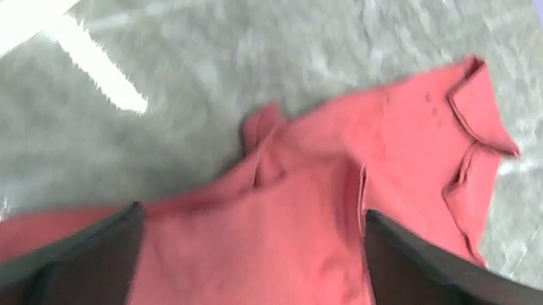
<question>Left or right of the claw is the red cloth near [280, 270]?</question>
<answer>right</answer>
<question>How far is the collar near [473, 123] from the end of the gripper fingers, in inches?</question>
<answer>12.0 inches</answer>
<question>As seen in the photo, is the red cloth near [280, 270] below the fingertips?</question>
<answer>yes</answer>
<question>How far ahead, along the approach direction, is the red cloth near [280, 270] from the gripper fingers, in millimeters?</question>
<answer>59 millimeters</answer>
